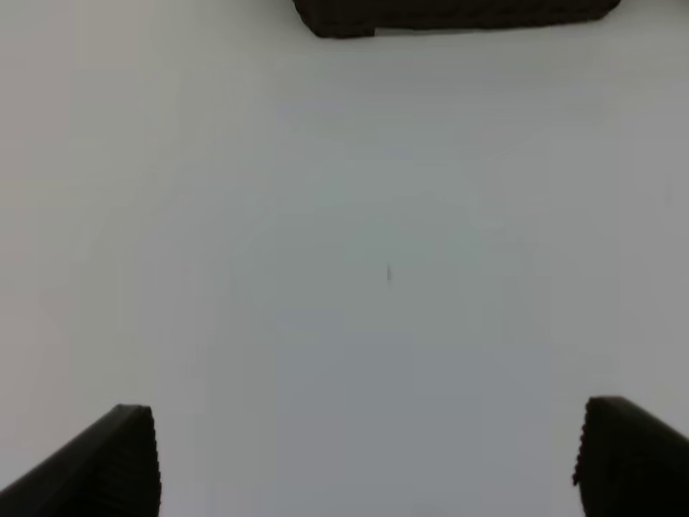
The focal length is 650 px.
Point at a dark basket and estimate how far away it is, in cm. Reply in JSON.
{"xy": [331, 18], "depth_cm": 44.2}
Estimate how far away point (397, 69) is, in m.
0.482
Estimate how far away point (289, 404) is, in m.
0.379
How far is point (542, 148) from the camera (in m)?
0.456
